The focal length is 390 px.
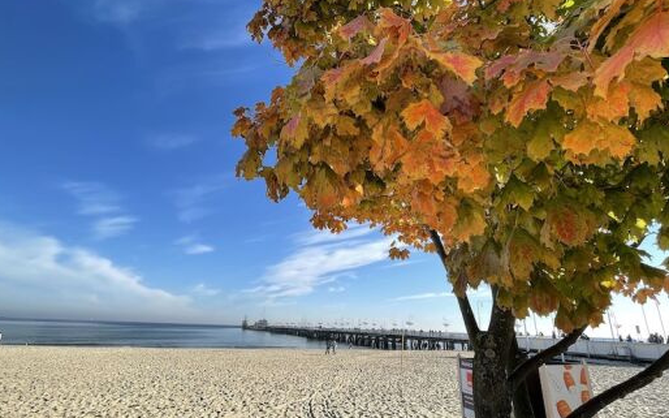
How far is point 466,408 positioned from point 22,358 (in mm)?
29011

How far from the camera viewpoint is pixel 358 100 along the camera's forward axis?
1509 mm

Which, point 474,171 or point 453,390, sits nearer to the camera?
point 474,171

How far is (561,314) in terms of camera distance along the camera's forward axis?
2.92 metres

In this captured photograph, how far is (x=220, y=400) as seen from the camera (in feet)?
44.8

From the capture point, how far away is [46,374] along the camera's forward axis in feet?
61.3

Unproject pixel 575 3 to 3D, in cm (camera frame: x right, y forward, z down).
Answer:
(183, 309, -156)

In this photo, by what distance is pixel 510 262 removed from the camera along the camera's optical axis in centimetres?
235

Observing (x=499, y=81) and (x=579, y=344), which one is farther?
(x=579, y=344)

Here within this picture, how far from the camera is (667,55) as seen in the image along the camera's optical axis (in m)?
0.80

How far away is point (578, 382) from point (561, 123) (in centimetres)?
844

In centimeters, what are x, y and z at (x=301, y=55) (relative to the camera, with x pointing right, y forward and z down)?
(-34, 413, -158)

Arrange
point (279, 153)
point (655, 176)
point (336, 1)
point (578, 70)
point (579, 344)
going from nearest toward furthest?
1. point (578, 70)
2. point (279, 153)
3. point (655, 176)
4. point (336, 1)
5. point (579, 344)

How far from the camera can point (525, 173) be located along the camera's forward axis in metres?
2.12

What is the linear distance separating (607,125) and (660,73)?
0.72 ft

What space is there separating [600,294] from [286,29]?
11.8 feet

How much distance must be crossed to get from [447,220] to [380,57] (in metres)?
0.99

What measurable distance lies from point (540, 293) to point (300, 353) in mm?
36749

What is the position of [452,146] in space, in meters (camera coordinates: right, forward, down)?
(0.44, 1.51, -0.23)

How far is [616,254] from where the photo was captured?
3.05m

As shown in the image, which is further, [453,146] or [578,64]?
[453,146]

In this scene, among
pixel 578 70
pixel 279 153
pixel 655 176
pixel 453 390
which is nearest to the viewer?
pixel 578 70

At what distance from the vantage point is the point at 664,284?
9.90 ft
